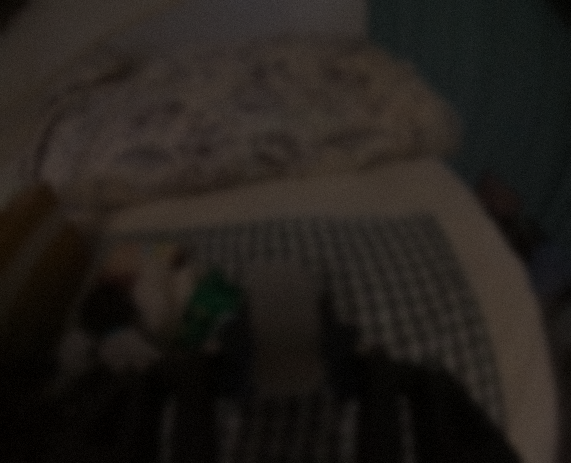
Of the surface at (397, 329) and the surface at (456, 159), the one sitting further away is the surface at (456, 159).
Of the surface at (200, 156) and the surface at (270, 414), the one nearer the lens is the surface at (270, 414).
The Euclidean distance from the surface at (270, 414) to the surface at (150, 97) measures 51 centimetres.
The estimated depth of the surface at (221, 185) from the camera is 37 centimetres.
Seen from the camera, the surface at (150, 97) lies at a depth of 34 centimetres.
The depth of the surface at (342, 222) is 28 centimetres.
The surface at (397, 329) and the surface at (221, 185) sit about 33 centimetres from each other.
